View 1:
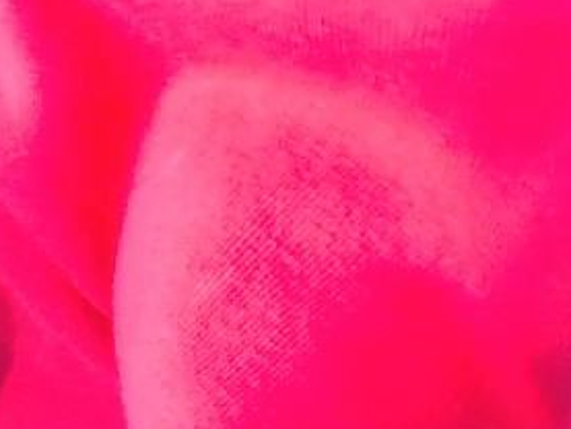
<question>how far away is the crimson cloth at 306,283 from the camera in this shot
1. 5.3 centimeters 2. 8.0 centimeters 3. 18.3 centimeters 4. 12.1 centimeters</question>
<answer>2. 8.0 centimeters</answer>
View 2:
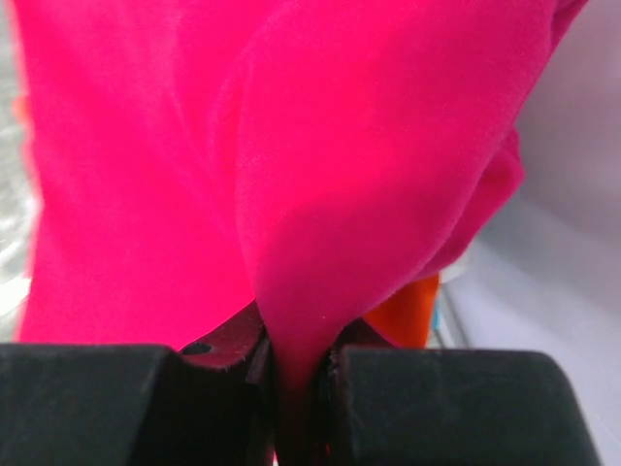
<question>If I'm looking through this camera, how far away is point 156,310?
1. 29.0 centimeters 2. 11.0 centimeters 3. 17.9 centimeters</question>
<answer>3. 17.9 centimeters</answer>
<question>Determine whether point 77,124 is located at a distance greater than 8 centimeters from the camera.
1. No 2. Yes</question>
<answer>2. Yes</answer>
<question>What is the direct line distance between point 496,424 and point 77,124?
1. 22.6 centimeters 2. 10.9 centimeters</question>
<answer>1. 22.6 centimeters</answer>
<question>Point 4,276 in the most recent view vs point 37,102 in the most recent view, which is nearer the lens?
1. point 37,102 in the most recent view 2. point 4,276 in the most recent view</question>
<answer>1. point 37,102 in the most recent view</answer>
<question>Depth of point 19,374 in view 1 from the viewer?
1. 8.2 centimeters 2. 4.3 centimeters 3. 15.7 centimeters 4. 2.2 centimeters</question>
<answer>3. 15.7 centimeters</answer>
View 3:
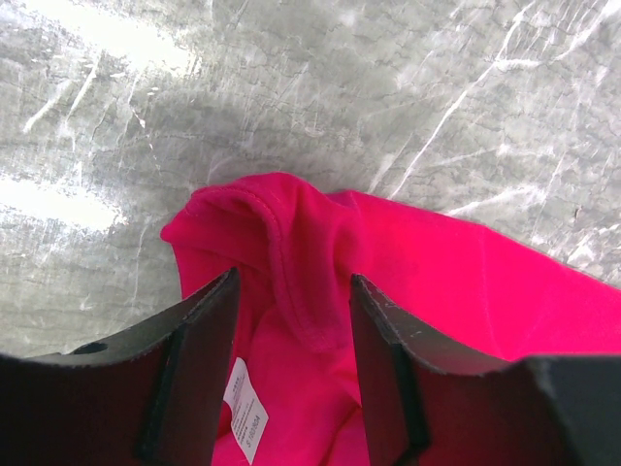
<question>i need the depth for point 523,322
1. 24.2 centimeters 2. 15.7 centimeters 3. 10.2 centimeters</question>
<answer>1. 24.2 centimeters</answer>
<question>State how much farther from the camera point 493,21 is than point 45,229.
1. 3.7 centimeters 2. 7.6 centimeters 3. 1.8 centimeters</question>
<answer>1. 3.7 centimeters</answer>
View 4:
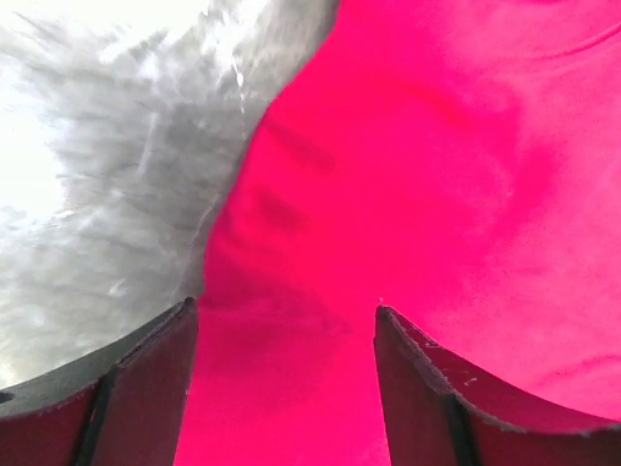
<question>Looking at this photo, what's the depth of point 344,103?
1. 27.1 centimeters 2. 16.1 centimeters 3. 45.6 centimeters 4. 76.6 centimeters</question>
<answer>2. 16.1 centimeters</answer>
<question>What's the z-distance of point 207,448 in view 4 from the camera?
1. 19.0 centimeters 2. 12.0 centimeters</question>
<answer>1. 19.0 centimeters</answer>
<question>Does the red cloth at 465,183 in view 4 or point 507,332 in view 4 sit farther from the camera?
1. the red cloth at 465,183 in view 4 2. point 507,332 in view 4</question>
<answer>2. point 507,332 in view 4</answer>
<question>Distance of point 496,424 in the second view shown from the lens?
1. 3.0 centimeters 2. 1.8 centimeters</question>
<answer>1. 3.0 centimeters</answer>
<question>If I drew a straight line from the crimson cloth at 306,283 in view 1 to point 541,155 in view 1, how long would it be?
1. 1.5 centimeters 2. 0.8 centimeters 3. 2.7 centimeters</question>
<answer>3. 2.7 centimeters</answer>
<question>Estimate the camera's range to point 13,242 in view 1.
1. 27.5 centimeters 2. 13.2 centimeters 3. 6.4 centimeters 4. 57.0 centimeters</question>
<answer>2. 13.2 centimeters</answer>
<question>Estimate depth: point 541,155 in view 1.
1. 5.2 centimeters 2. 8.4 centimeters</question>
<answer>2. 8.4 centimeters</answer>
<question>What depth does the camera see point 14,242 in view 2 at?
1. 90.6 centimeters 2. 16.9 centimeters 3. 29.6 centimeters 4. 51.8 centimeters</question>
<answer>3. 29.6 centimeters</answer>
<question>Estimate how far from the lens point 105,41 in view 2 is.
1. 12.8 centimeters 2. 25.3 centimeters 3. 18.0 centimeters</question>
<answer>3. 18.0 centimeters</answer>
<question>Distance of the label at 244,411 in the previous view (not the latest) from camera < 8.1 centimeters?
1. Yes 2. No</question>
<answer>2. No</answer>
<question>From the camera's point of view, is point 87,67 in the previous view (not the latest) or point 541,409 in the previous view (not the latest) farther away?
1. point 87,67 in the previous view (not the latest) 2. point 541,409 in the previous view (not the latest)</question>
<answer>1. point 87,67 in the previous view (not the latest)</answer>
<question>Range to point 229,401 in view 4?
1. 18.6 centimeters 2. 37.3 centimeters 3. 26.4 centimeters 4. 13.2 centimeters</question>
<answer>1. 18.6 centimeters</answer>
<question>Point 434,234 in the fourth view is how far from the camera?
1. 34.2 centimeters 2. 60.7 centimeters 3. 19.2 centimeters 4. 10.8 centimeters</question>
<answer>3. 19.2 centimeters</answer>
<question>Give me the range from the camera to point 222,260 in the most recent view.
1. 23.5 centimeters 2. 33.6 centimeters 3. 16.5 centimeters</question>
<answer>3. 16.5 centimeters</answer>
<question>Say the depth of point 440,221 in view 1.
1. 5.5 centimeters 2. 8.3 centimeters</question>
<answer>2. 8.3 centimeters</answer>
